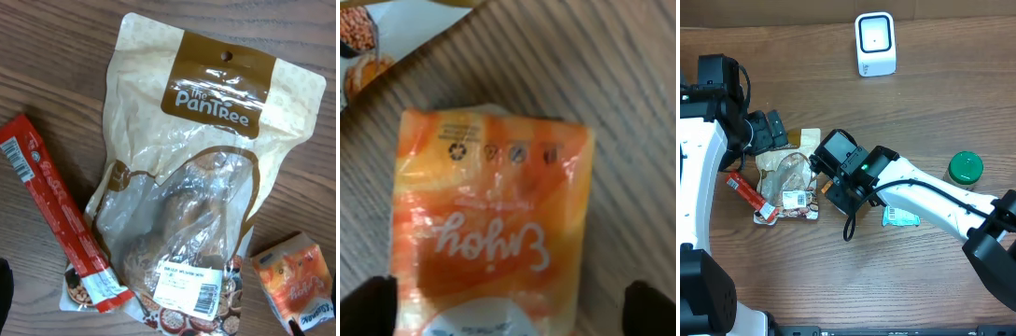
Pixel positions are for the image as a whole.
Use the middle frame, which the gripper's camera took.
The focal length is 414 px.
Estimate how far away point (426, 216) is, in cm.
10.8
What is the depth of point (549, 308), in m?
0.110
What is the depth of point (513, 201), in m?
0.107
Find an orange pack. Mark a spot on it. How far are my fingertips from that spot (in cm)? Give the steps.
Where the fingertips would meet: at (511, 300), depth: about 9.5 cm
Orange pack: at (492, 238), depth: about 10.8 cm
Forward = object depth - fingertip depth = 10.8 - 9.5 = 1.3 cm
Right of the fingertips: about -0.5 cm
Down from the fingertips: about -1.1 cm
Distance = sqrt(forward^2 + right^2 + down^2) = sqrt(1.3^2 + (-0.5)^2 + (-1.1)^2) = 1.8 cm
